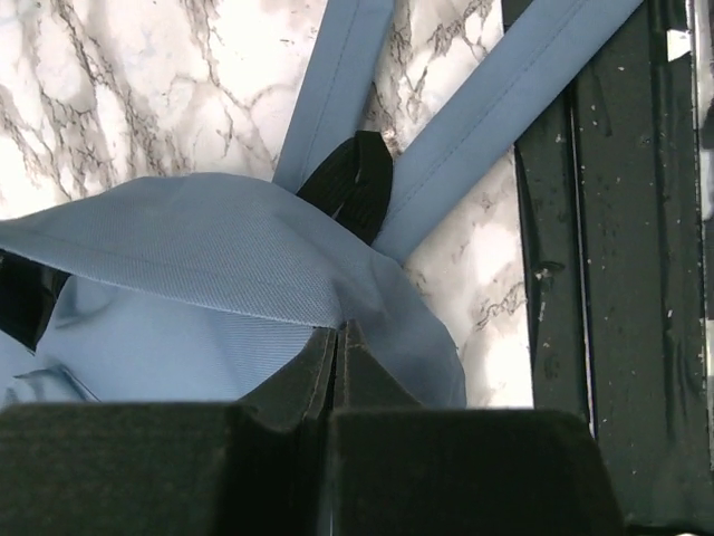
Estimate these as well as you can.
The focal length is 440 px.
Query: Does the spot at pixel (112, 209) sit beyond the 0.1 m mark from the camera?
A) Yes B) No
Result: A) Yes
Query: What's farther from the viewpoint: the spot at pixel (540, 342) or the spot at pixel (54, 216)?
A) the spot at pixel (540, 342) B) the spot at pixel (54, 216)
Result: A) the spot at pixel (540, 342)
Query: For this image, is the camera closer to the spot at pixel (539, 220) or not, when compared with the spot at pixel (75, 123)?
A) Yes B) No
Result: A) Yes
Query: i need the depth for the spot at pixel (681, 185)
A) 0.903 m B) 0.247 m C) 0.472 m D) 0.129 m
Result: B) 0.247 m
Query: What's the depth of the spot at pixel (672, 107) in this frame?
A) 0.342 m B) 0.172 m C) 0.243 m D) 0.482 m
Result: C) 0.243 m
